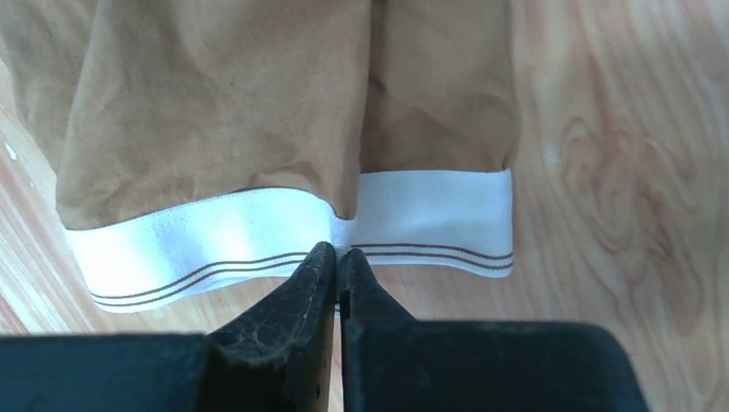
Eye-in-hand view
The depth of the surface at <575, 108> is 5.2 in.
The distance between the camera and the surface at <217, 228> comes out to 6.7 in.
By my estimate, the surface at <120, 43> is 5.9 in from the camera.
The segment joining the surface at <120, 43> and the surface at <212, 40> has a length of 1.3 in.
The estimated depth of the surface at <212, 40> from the camera is 5.6 in.
Measured from the camera, the surface at <302, 134> is 5.8 in away.
